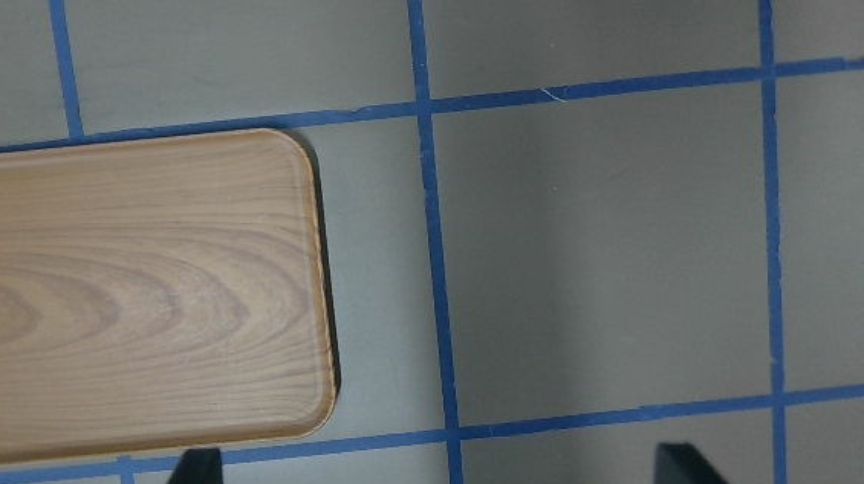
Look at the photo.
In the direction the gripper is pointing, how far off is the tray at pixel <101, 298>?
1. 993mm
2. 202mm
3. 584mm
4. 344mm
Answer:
4
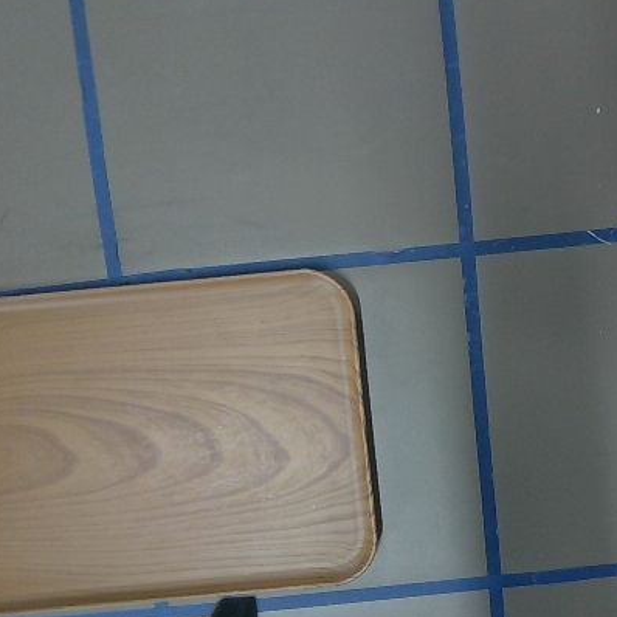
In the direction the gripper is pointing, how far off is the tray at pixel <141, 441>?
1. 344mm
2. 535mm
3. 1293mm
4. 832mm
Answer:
1
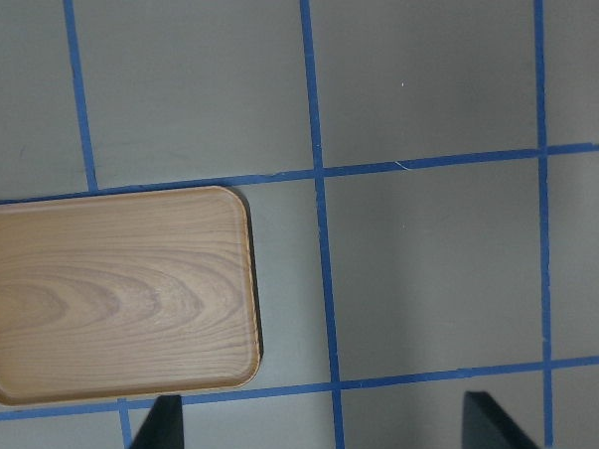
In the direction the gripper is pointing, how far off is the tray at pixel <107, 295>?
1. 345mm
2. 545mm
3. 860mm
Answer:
1
